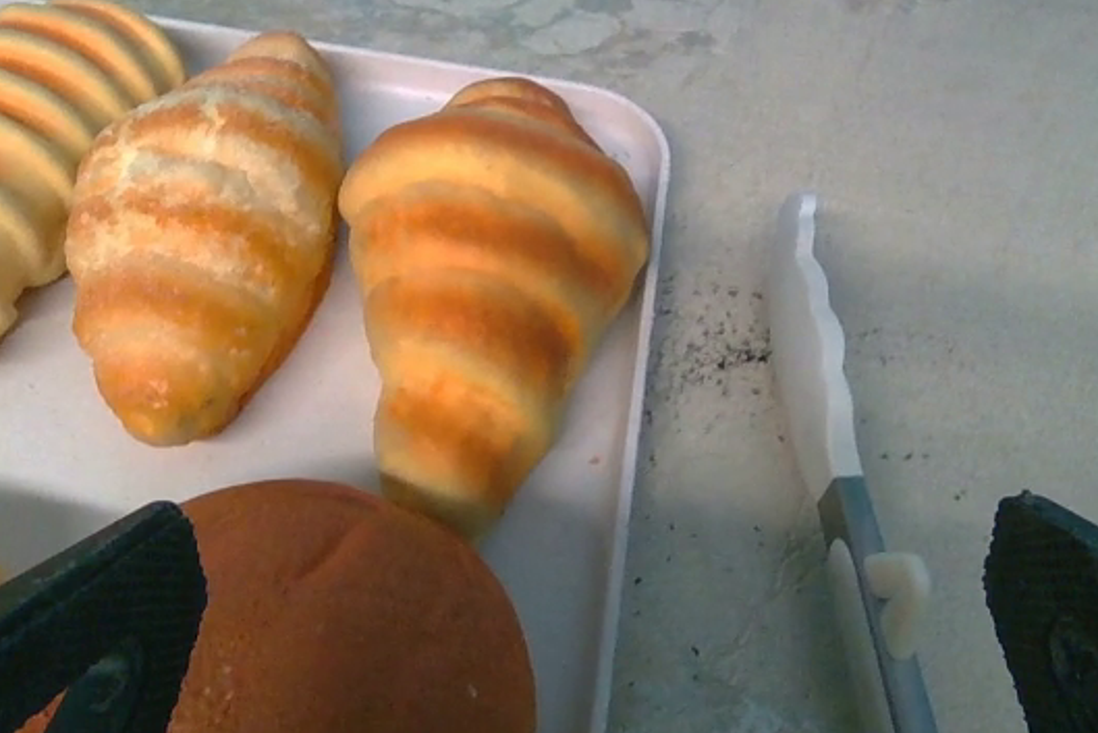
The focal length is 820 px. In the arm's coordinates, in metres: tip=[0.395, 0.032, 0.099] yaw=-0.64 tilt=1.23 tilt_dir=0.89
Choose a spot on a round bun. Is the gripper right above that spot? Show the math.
Round bun: pixel (333, 644)
Where the gripper would land: (550, 730)
Offset right in the picture ≈ -0.036 m
Offset up in the picture ≈ 0.000 m
Picture right, in the arm's axes = (cos(yaw), sin(yaw)) = (cos(-0.64), sin(-0.64)) = (0.802, -0.597)
Picture up, in the arm's axes = (-sin(yaw), cos(yaw)) = (0.597, 0.802)
Move = offset right × picture right + offset up × picture up = -0.036 × (0.802, -0.597) + 0.000 × (0.597, 0.802) = (-0.029, 0.021) m
Target = tip + move = (0.395, 0.032) + (-0.029, 0.021) = (0.366, 0.053) m
Length of the move = √((-0.029)² + 0.021²) = 0.036 m
Lined up (within 0.02 m)? 0.036 ≥ 0.02, so no
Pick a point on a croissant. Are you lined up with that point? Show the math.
Croissant: pixel (484, 273)
Where the gripper would land: (550, 730)
Offset right in the picture ≈ -0.020 m
Offset up in the picture ≈ 0.084 m
Picture right, in the arm's axes = (cos(yaw), sin(yaw)) = (cos(-0.64), sin(-0.64)) = (0.802, -0.597)
Picture up, in the arm's axes = (-sin(yaw), cos(yaw)) = (0.597, 0.802)
Move = offset right × picture right + offset up × picture up = -0.020 × (0.802, -0.597) + 0.084 × (0.597, 0.802) = (0.034, 0.079) m
Target = tip + move = (0.395, 0.032) + (0.034, 0.079) = (0.429, 0.111) m
Length of the move = √(0.034² + 0.079²) = 0.086 m
Lined up (within 0.02 m)? 0.086 ≥ 0.02, so no
